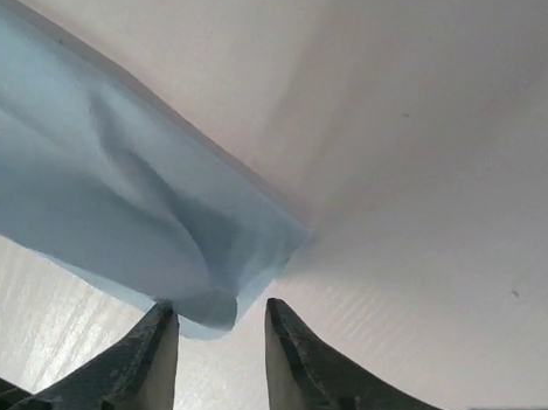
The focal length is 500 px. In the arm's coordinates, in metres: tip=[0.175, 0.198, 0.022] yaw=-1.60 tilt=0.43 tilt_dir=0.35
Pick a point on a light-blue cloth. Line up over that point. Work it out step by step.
Light-blue cloth: at (9, 132)
Spot straight below the gripper: (228, 280)
Gap right in the image ≈ -0.067 m
Gap up in the image ≈ 0.045 m
Image right, in the arm's axes = (cos(yaw), sin(yaw)) = (cos(-1.60), sin(-1.60)) = (-0.029, -1.000)
Image up, in the arm's axes = (-sin(yaw), cos(yaw)) = (1.000, -0.029)
Move = gap right · image right + gap up · image up = -0.067 · (-0.029, -1.000) + 0.045 · (1.000, -0.029) = (0.047, 0.066) m
Goal = tip + move = (0.175, 0.198) + (0.047, 0.066) = (0.222, 0.264) m
Length of the move = √(0.047² + 0.066²) = 0.081 m
Lined up to begin with (within 0.02 m)? 0.081 ≥ 0.02, so no
